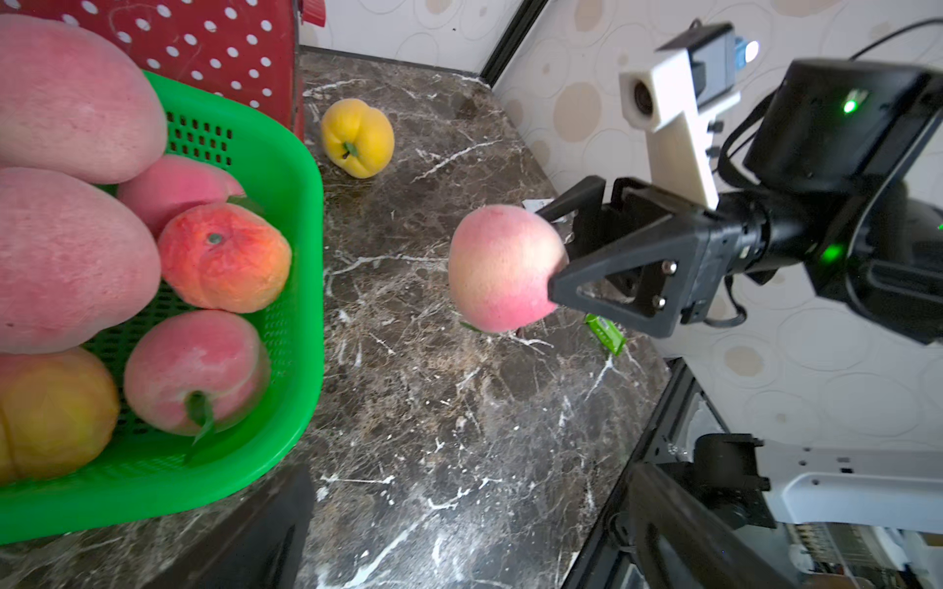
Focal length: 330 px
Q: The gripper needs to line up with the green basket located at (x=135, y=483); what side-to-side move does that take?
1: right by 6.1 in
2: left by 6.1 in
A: 2
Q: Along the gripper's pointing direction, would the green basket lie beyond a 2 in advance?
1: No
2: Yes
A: 1
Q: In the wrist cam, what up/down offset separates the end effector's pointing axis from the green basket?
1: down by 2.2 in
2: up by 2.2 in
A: 1
